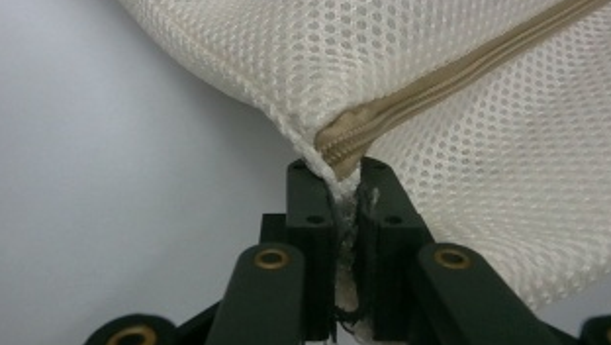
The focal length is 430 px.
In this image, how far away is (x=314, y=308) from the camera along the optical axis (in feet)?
0.261

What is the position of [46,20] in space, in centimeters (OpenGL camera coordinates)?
(-12.5, 7.3, -20.1)

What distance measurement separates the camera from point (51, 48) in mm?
190

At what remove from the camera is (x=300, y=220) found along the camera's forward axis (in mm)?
81

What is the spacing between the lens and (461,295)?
0.205 feet

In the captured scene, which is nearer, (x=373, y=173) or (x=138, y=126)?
(x=373, y=173)

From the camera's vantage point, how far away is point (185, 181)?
158 mm

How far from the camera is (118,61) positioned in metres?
0.190

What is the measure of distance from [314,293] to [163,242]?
0.264 feet

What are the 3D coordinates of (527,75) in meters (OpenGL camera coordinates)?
(0.086, 0.037, -0.163)

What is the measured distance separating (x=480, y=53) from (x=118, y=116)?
14.4 cm

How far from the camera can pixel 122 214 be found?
147 mm

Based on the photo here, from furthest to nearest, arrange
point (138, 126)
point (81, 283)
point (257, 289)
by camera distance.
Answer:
1. point (138, 126)
2. point (81, 283)
3. point (257, 289)

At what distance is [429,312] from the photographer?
0.213 feet

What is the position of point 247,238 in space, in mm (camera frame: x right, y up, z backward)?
(-20, -23, -148)

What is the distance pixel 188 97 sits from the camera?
0.183 meters

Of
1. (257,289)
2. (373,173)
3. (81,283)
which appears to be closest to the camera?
(257,289)

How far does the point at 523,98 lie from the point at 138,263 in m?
0.150

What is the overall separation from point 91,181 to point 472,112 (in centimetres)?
14.0

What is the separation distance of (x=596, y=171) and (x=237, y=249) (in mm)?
111

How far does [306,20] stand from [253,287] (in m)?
0.097

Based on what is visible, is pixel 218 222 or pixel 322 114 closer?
pixel 322 114
